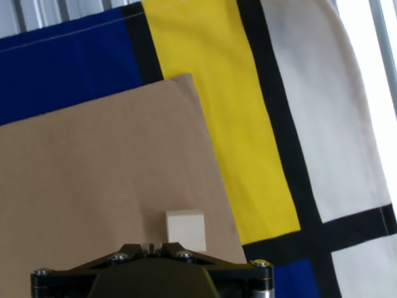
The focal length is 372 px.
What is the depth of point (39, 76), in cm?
34.0
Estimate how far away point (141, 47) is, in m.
0.34
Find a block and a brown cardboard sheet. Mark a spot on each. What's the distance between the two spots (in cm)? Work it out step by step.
Block: at (185, 229), depth ≈ 31.0 cm
Brown cardboard sheet: at (52, 200), depth ≈ 33.6 cm
Difference in the image plane ≈ 12.0 cm
Depth difference = 33.6 - 31.0 = 2.6 cm
Distance = sqrt(difference in the image plane^2 + depth difference^2) = sqrt(12.0^2 + 2.6^2) = 12.3 cm
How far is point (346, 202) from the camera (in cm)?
34.1
